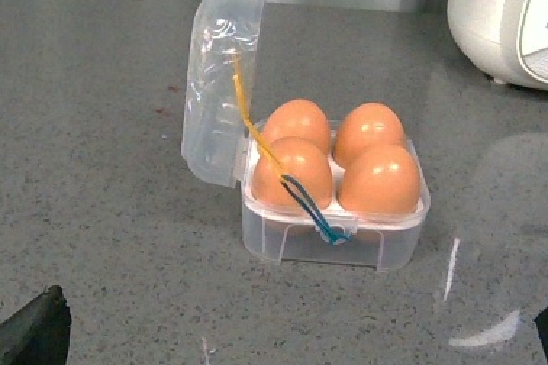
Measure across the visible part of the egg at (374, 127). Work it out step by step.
Actual size ≈ 3.8 cm
Edge pixels: (336, 144), (397, 118)
Apparent size = sqrt((397 - 336)^2 + (144 - 118)^2) = 66 px
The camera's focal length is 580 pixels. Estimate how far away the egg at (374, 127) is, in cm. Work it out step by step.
Depth = focal length * actual size / apparent size = 580 * 3.8 / 66 = 33.4 cm
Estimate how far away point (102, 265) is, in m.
0.305
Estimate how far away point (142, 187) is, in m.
0.370
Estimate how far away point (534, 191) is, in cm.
39.0
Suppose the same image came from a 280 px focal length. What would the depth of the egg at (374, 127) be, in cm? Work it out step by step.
Depth = focal length * actual size / apparent size = 280 * 3.8 / 66 = 16.1 cm
